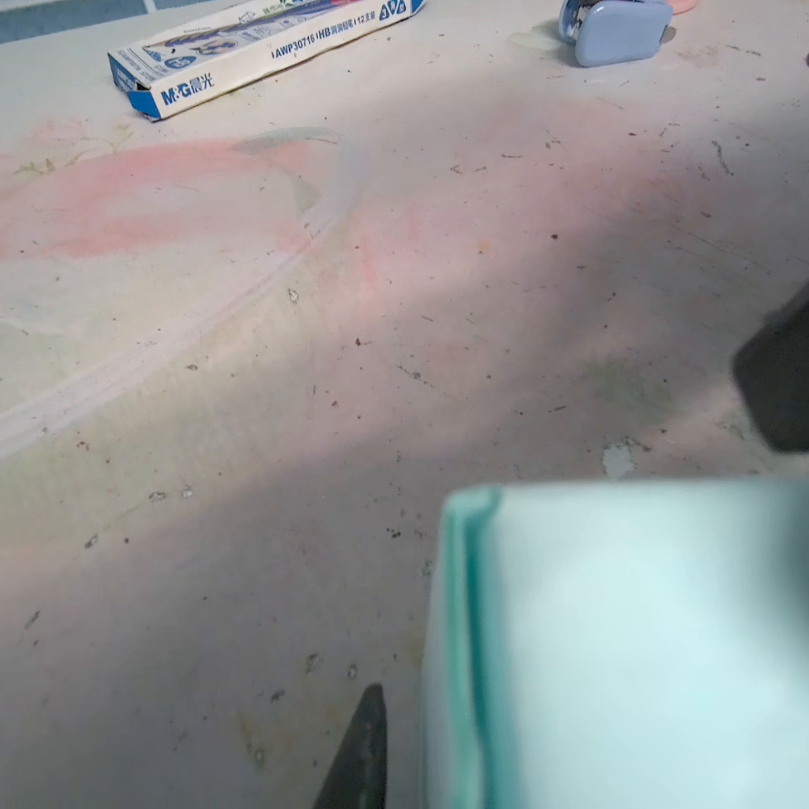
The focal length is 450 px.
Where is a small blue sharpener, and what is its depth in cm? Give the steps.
Location: (612, 35)
Opposite edges: (559, 33), (664, 33)
Size in the image = 664 - 559 = 105 px
True size ~ 6.1 cm
Distance = focal length * true size / size in the image = 450 * 6.1 / 105 = 26.1 cm
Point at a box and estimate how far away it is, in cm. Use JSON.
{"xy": [199, 60], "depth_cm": 24.7}
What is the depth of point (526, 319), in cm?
18.1
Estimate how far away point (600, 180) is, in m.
0.225
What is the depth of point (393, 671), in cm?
12.1
